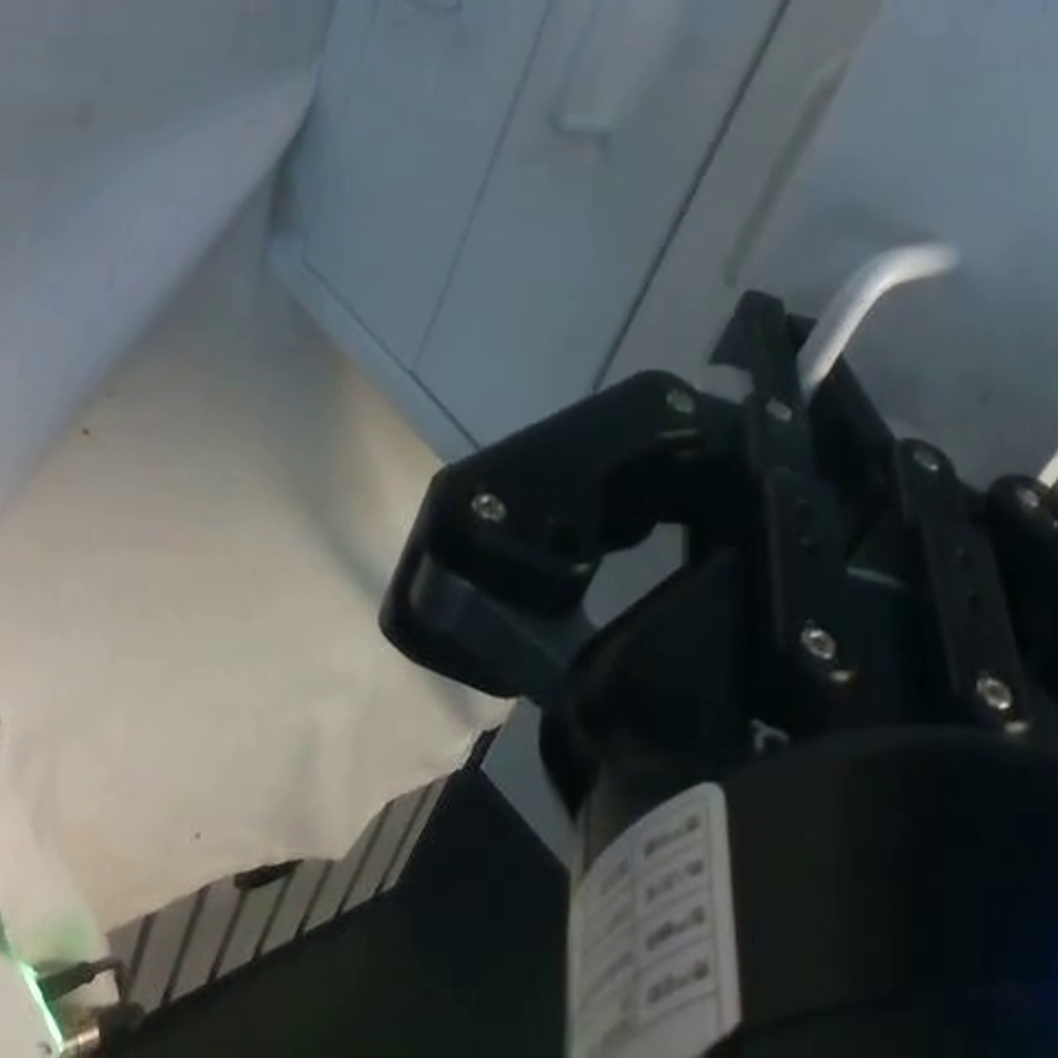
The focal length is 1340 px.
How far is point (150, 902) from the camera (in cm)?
88.6
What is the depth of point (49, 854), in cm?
70.2
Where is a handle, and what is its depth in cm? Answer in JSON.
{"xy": [629, 34], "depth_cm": 38.7}
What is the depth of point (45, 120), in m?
0.44
